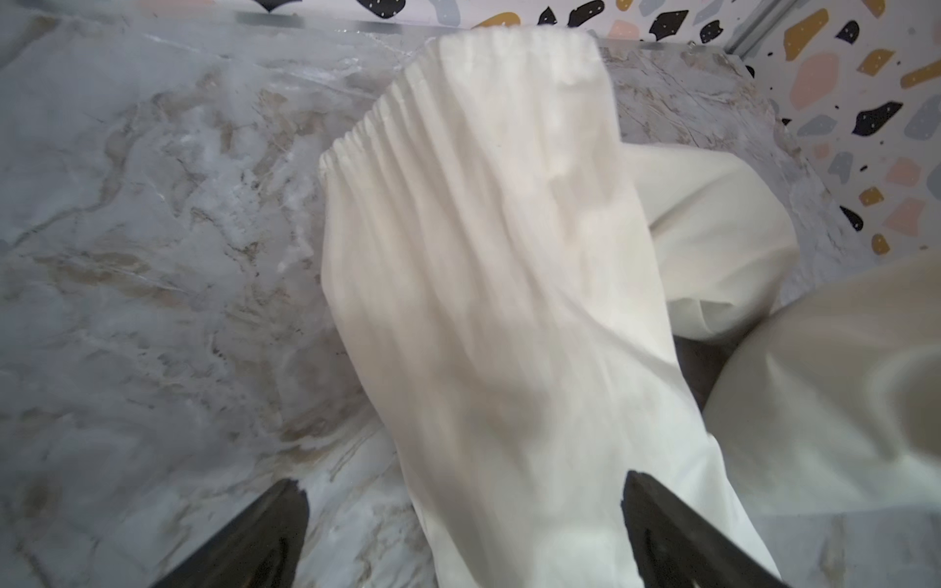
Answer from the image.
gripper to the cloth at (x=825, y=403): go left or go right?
For the cloth at (x=825, y=403), it's right.
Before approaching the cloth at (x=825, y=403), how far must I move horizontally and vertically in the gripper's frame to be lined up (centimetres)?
It's 18.2cm to the right and 2.8cm down.
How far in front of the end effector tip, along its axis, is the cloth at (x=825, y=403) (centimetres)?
Around 6.5cm to go.
